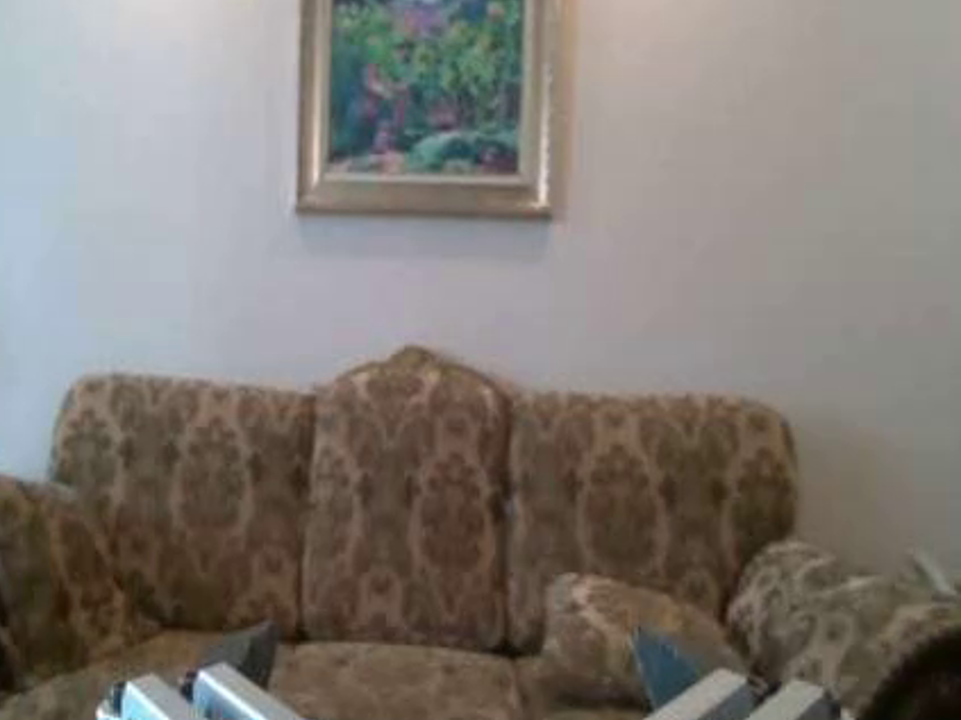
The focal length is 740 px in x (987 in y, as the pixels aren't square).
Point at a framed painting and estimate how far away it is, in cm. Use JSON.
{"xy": [428, 78], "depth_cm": 226.5}
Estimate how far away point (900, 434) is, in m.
2.137
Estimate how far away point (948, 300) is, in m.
2.133
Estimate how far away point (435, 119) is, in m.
2.267
